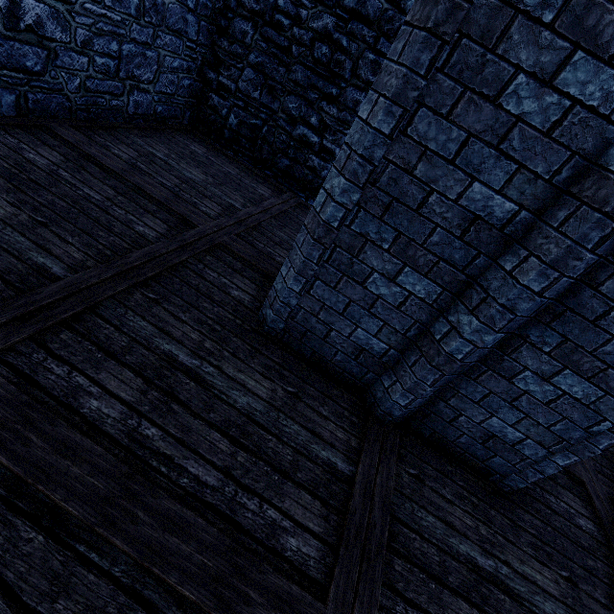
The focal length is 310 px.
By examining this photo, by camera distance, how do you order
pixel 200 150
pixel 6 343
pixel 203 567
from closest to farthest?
pixel 203 567, pixel 6 343, pixel 200 150

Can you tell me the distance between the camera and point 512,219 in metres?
2.11

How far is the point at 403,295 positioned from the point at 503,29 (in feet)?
5.68

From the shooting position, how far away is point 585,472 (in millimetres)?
4059

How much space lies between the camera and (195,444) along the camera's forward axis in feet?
7.22

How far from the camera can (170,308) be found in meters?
2.99

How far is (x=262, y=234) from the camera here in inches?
194

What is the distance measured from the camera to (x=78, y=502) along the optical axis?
1.69 meters

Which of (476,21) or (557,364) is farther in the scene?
(557,364)

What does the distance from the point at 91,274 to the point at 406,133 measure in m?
2.88

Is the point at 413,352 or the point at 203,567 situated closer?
the point at 203,567

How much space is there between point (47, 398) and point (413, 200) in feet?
9.34

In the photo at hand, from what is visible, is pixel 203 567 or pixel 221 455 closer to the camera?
pixel 203 567

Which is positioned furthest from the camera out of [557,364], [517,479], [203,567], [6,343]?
[517,479]

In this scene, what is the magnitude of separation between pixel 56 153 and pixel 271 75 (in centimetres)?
442

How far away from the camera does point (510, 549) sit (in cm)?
274

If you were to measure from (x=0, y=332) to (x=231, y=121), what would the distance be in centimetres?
642

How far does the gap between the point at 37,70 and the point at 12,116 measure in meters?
0.70

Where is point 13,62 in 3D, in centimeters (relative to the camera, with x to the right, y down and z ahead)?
(-367, -305, 384)

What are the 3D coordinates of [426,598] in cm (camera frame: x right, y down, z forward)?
(84, 204, 215)

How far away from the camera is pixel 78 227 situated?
10.5 ft

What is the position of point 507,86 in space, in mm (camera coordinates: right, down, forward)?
(1182, -1301, 1813)

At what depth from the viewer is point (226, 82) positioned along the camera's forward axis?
651 centimetres
